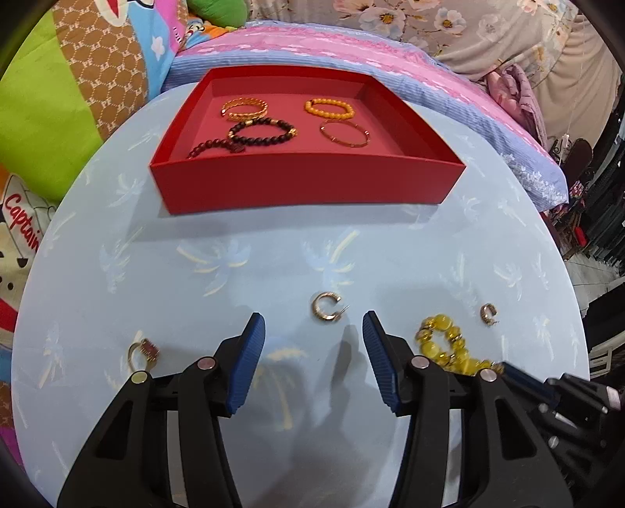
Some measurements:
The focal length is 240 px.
Please report the distance between the lens and the spot at (377, 398).
Options: 116 mm | 806 mm | 221 mm | 422 mm
116 mm

Is it the spot at (193, 124) or the spot at (437, 84) that's closer to the camera?
Options: the spot at (437, 84) | the spot at (193, 124)
the spot at (193, 124)

Estimate how far from the lens the spot at (245, 272) is.
Options: 314 mm | 146 mm
146 mm

Any idea how far the spot at (481, 209) is from the spot at (437, 84)?
Options: 477 mm | 1009 mm
477 mm

distance from camera to the spot at (403, 304)?
Options: 89 mm | 149 mm | 252 mm | 53 mm
149 mm

